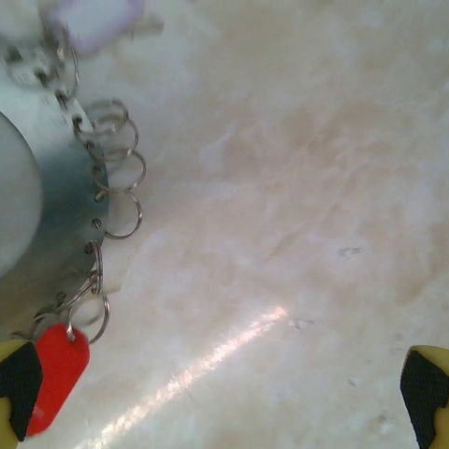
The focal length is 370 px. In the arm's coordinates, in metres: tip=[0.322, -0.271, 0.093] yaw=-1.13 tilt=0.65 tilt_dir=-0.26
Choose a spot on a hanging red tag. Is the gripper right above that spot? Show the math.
Hanging red tag: pixel (56, 369)
Where the gripper would land: (139, 305)
Offset right in the image ≈ -0.035 m
Offset up in the image ≈ -0.021 m
Image right, in the arm's axes = (cos(yaw), sin(yaw)) = (cos(-1.13), sin(-1.13)) = (0.427, -0.904)
Image up, in the arm's axes = (-sin(yaw), cos(yaw)) = (0.904, 0.427)
Move = offset right * image right + offset up * image up = -0.035 * (0.427, -0.904) + (-0.021) * (0.904, 0.427) = (-0.034, 0.023) m
Target = tip + move = (0.322, -0.271) + (-0.034, 0.023) = (0.288, -0.248) m
Length of the move = sqrt((-0.034)^2 + 0.023^2) = 0.041 m
Lined up (within 0.02 m)? 0.041 >= 0.02, so no
